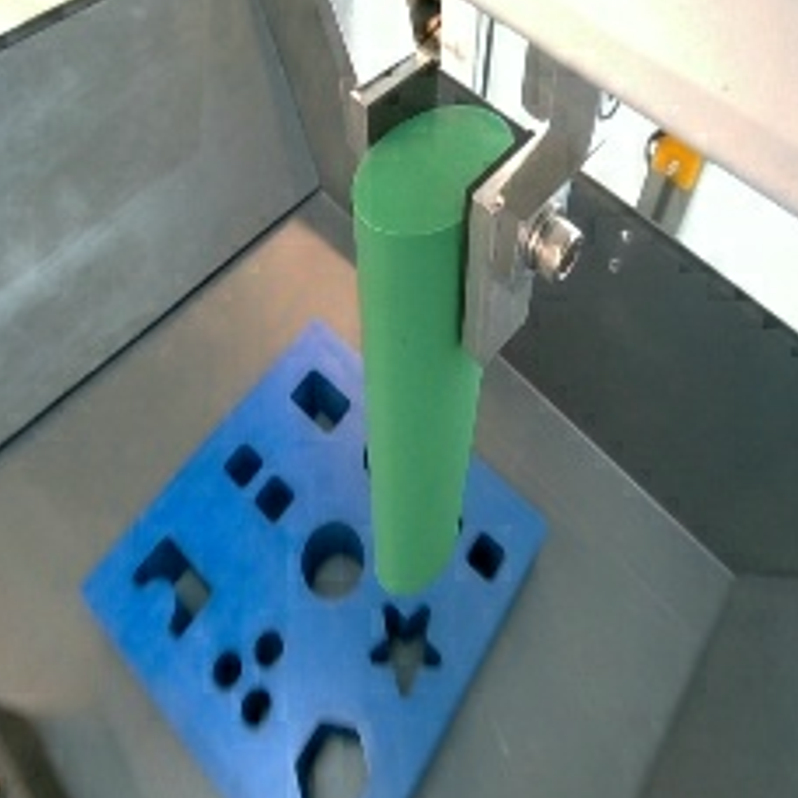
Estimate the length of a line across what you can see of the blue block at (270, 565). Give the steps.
Actual size ≈ 23.0 cm
Opposite edges: (171, 480), (451, 719)
Apparent size = √((451 - 171)² + (719 - 480)²) = 368 px
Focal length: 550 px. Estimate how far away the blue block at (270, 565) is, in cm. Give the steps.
Depth = focal length · actual size / apparent size = 550 · 23.0 / 368 = 34.4 cm
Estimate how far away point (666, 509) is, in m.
0.451
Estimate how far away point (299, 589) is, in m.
0.363
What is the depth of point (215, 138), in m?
0.543
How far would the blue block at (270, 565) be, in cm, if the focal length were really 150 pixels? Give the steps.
Depth = focal length · actual size / apparent size = 150 · 23.0 / 368 = 9.4 cm
